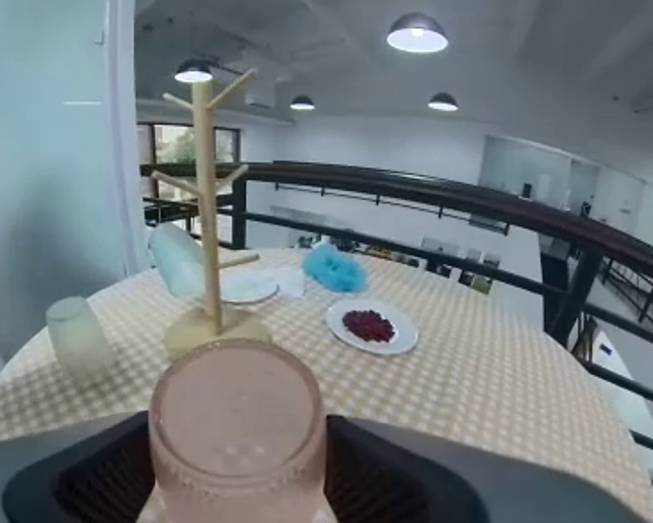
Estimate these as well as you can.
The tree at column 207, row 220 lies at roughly 30.1 centimeters from the camera.
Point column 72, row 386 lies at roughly 21.6 centimeters from the camera.
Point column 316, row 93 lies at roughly 605.8 centimeters from the camera.
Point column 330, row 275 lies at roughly 58.2 centimeters from the camera.
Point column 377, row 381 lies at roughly 35.3 centimeters from the camera.
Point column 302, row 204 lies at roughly 761.5 centimeters from the camera.
